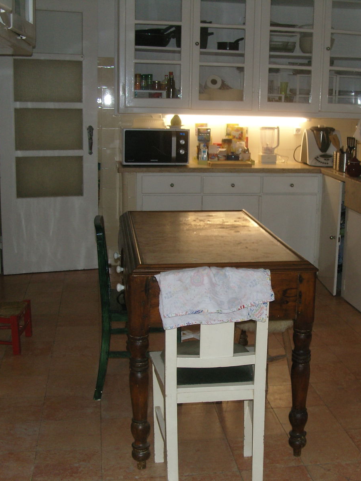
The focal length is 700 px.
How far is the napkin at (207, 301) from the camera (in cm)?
209.9
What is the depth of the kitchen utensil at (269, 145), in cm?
559.9
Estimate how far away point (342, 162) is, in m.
5.11
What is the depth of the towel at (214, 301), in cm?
209.9
